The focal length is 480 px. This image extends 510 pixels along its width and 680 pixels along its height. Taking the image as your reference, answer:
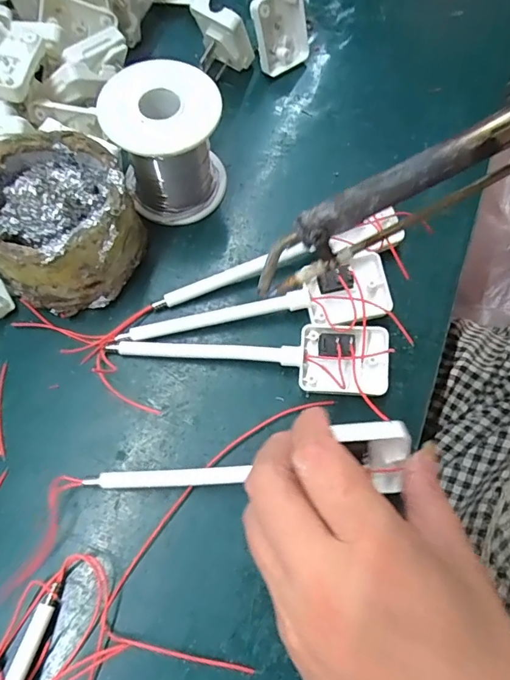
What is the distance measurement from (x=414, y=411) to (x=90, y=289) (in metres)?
0.20

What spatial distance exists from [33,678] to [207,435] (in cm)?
13.7

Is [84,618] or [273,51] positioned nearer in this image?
[84,618]

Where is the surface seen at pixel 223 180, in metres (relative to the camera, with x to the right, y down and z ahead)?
(-0.021, -0.107, 0.321)

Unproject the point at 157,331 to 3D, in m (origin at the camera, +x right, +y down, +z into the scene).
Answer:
(-0.057, -0.005, 0.277)

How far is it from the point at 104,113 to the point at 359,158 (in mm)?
170

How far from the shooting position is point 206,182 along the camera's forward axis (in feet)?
1.02

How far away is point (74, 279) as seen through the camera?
261mm

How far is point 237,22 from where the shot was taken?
314 mm

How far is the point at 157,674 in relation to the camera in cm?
22.2

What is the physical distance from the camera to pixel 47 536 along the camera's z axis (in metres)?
0.24

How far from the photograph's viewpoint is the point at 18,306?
0.29 meters

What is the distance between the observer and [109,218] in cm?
24.4

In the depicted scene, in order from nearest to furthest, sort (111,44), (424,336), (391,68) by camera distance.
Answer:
(424,336)
(111,44)
(391,68)

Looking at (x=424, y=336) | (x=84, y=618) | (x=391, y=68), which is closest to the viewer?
(x=84, y=618)

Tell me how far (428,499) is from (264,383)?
0.10 metres

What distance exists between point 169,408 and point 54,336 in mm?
81

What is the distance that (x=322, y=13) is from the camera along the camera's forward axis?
1.255ft

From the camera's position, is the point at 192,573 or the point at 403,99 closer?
the point at 192,573

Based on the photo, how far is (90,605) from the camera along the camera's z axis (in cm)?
23.2

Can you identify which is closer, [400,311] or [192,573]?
[192,573]

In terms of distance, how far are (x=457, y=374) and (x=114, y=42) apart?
1.134ft

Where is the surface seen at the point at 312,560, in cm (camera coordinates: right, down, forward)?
(2.0, 7.6, 16.4)
